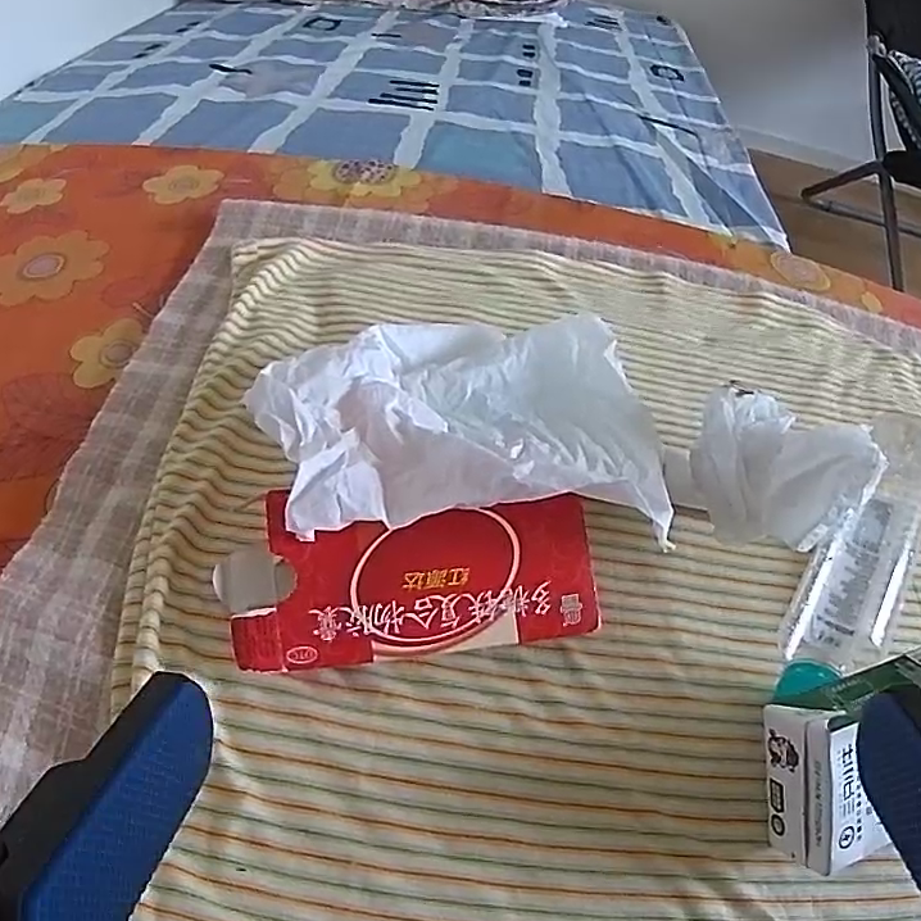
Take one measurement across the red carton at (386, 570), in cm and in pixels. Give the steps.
Actual size ≈ 15.5 cm
Edge pixels: (220, 588), (587, 549)
Size in the image = sqrt((587 - 220)^2 + (588 - 549)^2) = 369 px
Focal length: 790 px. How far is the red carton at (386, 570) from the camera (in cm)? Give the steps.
Depth = focal length * actual size / size in the image = 790 * 15.5 / 369 = 33.2 cm
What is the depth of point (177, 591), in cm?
31.3
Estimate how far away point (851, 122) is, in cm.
174.3
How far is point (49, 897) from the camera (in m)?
0.063
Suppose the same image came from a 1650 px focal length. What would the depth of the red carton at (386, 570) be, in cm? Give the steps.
Depth = focal length * actual size / size in the image = 1650 * 15.5 / 369 = 69.3 cm
